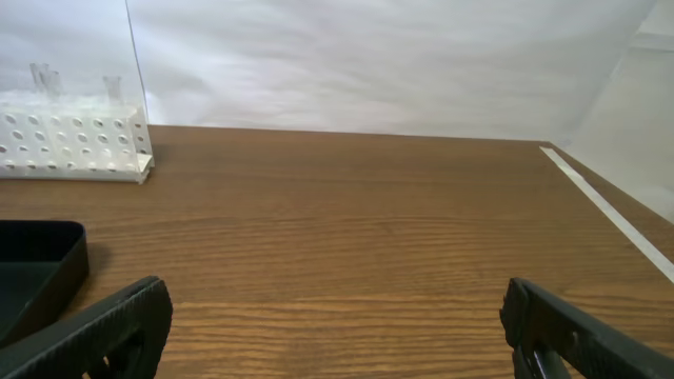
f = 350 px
Suppose another picture is butted against this photo's left edge. Is the tray at [37, 262] nearer that shared border than the opposite edge?
yes

Turning the camera which way, right or left, would fail to move the rack at [73, 146] toward the centre of the frame?
right

